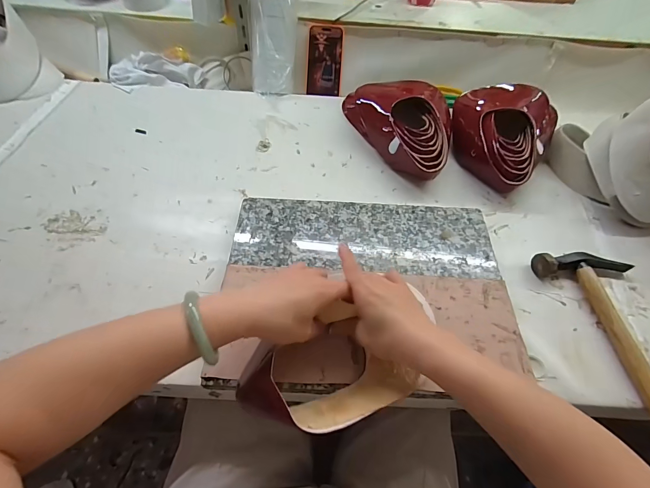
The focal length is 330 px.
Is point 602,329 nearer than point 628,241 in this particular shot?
Yes

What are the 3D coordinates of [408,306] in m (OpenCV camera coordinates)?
(0.089, 0.066, 0.349)

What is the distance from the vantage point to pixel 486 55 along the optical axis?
0.76m

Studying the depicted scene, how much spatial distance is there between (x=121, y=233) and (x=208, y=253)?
14.4 centimetres

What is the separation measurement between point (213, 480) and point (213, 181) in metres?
0.44

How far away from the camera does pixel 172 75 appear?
0.76 m

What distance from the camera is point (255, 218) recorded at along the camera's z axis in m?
0.50

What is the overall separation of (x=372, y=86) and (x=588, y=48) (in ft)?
1.69

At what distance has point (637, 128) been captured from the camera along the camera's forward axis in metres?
0.50

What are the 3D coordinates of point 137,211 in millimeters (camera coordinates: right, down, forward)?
(-303, -52, 531)

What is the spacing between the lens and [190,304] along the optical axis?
278 millimetres

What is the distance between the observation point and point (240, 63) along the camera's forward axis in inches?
30.23

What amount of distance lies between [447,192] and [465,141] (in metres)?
0.10

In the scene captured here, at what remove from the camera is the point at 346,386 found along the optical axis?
365mm

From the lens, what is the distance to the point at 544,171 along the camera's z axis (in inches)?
23.87

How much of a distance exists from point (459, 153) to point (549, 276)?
259mm

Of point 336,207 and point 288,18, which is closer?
point 336,207

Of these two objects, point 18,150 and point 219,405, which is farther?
point 18,150

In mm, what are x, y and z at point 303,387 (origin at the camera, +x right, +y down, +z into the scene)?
(-24, 160, 365)

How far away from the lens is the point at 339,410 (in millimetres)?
335

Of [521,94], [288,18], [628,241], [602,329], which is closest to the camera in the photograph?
[602,329]

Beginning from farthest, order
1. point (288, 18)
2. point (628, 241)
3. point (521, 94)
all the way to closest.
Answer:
point (288, 18), point (521, 94), point (628, 241)

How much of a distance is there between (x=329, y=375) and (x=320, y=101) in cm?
57.7
